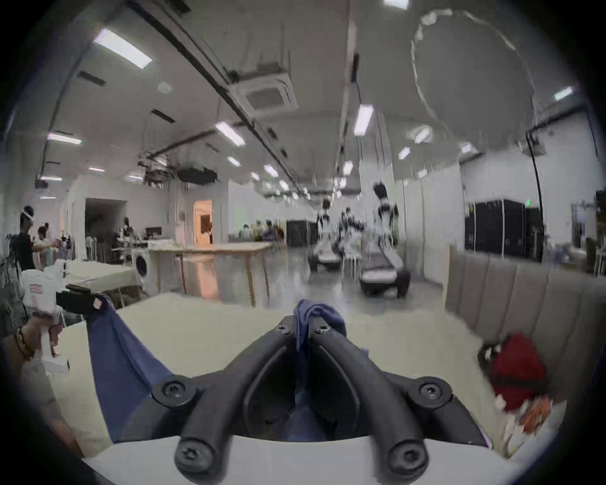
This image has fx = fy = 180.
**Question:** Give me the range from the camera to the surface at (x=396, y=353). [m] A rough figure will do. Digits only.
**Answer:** 0.5

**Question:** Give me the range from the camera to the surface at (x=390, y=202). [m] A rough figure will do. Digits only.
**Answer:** 2.2

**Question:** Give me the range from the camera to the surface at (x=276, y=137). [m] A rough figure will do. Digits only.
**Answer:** 7.0

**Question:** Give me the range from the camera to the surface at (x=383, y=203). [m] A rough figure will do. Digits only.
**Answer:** 2.1

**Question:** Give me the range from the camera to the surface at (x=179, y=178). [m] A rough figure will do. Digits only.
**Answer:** 5.7

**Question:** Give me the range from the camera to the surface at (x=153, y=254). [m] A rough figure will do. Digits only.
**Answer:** 2.1

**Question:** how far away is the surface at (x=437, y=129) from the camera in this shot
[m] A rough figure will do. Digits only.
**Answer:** 5.1

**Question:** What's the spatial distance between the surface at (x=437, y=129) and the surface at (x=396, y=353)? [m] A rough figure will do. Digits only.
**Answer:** 8.7

